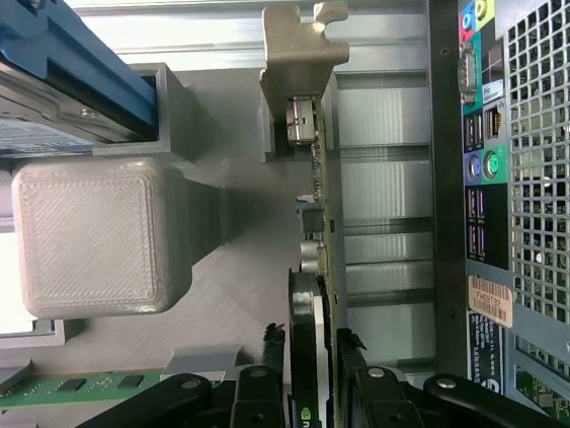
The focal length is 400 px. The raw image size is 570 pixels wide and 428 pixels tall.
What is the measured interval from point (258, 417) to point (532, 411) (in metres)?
0.060

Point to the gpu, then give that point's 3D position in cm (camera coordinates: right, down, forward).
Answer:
(321, 186), at (1.3, -1.0, 13.9)

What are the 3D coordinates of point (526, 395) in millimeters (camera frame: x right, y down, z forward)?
(127, 95, 202)

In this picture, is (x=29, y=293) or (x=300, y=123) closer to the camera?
(x=29, y=293)

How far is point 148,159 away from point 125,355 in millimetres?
172

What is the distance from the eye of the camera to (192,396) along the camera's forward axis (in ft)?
0.301

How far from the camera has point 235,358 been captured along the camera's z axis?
20.4cm

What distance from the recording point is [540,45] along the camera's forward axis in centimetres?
14.0

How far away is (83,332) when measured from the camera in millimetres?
209

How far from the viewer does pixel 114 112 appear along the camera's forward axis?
0.442 ft

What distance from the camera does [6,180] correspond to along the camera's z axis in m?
0.205

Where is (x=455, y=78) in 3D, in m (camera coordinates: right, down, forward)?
(0.085, -0.067, 0.197)

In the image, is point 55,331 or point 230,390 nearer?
point 230,390

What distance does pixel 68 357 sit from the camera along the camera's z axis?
0.209 meters

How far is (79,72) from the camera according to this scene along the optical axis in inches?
4.26

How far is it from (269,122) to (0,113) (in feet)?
0.311

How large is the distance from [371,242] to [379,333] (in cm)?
5.1

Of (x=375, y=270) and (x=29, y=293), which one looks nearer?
(x=29, y=293)
